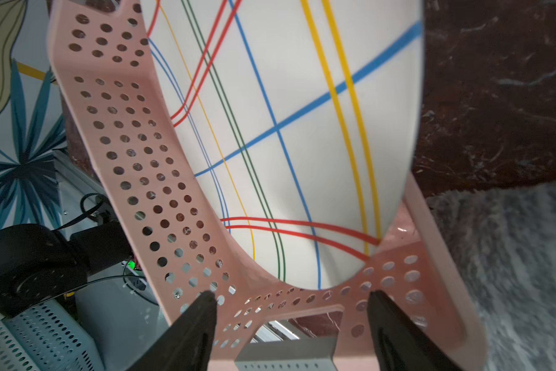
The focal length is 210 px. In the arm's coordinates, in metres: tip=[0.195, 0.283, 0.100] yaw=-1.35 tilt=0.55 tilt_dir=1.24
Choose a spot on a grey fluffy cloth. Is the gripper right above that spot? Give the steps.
Grey fluffy cloth: at (513, 257)
Going straight down, the gripper lands at: (315, 268)
Gap right in the picture ≈ 0.086 m
Gap up in the picture ≈ 0.021 m
Picture right, in the arm's axes = (cos(yaw), sin(yaw)) = (cos(-1.35), sin(-1.35)) = (0.219, -0.976)
Picture up, in the arm's axes = (-sin(yaw), cos(yaw)) = (0.976, 0.219)
Move = gap right · picture right + gap up · picture up = 0.086 · (0.219, -0.976) + 0.021 · (0.976, 0.219) = (0.039, -0.079) m
Target = tip + move = (0.195, 0.283) + (0.039, -0.079) = (0.234, 0.204) m
Distance to move = √(0.039² + (-0.079)²) = 0.088 m
Lined up (within 0.02 m)? 0.088 ≥ 0.02, so no
